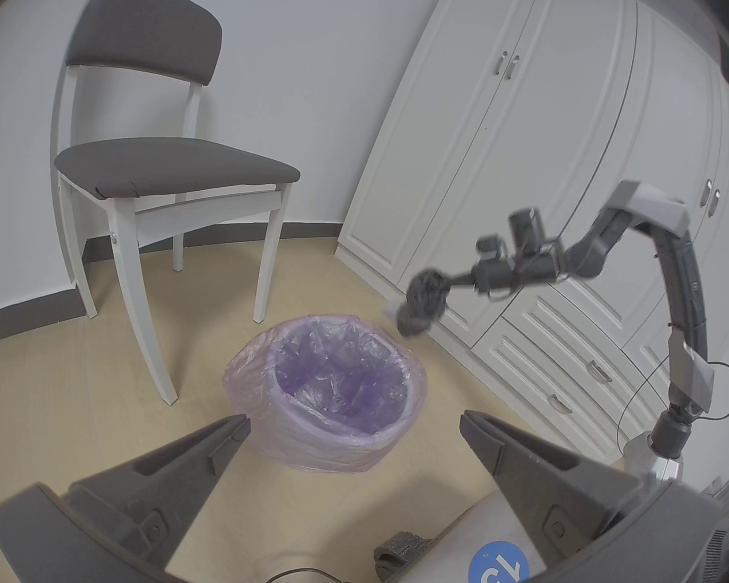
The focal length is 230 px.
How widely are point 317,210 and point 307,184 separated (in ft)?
0.564

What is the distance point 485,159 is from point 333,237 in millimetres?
963

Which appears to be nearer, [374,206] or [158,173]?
[158,173]

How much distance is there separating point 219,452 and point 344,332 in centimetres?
34.9

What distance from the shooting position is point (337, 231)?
4.613ft

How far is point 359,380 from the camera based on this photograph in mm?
422

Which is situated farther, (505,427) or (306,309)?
(306,309)

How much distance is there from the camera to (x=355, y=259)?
3.658 feet

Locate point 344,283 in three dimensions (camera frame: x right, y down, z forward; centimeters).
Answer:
(-9.0, -3.7, 102.0)

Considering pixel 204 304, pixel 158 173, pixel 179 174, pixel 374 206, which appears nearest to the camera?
pixel 158 173

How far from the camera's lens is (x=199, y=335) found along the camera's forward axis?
50.5 centimetres

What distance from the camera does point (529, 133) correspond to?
0.559 meters

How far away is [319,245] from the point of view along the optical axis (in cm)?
123.9

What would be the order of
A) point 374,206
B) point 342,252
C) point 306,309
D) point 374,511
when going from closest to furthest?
point 374,511 < point 306,309 < point 374,206 < point 342,252

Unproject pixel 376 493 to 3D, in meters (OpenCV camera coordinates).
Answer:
(0.031, 0.418, 0.376)

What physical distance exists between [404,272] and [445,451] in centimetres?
66.8

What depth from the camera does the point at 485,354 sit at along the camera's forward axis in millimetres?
793

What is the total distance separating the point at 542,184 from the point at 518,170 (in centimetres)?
8.9

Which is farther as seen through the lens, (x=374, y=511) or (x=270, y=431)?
(x=374, y=511)

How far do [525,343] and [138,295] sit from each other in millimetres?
985

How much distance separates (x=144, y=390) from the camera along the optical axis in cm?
33.0

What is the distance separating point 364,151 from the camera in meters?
1.156

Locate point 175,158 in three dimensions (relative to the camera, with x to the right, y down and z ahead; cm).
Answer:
(-25.1, -18.6, 22.7)
